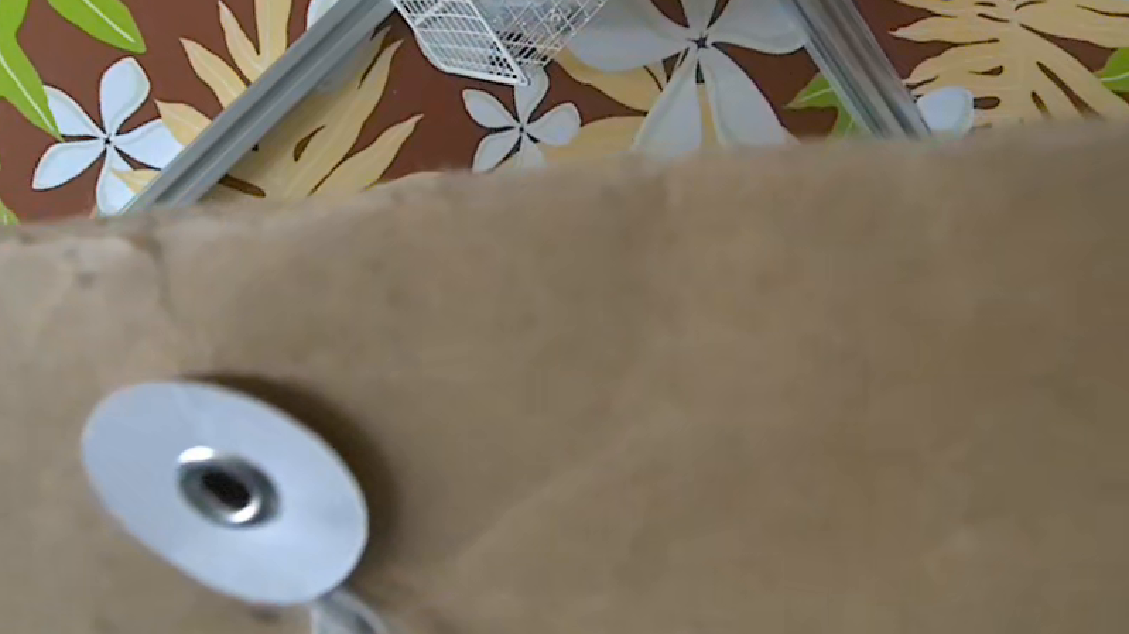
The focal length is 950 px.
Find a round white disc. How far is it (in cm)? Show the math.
Position in the image: (216, 477)
Edges: (95, 406), (353, 566)
Span in pixels = √((353 - 95)² + (566 - 406)²) = 304 px
Real span ≈ 2.6 cm
Depth = focal length × real span / span in pixels = 950 × 2.6 / 304 = 8.1 cm
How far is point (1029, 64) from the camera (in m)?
0.712
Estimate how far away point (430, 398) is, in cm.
7.8
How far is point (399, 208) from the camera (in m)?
0.071
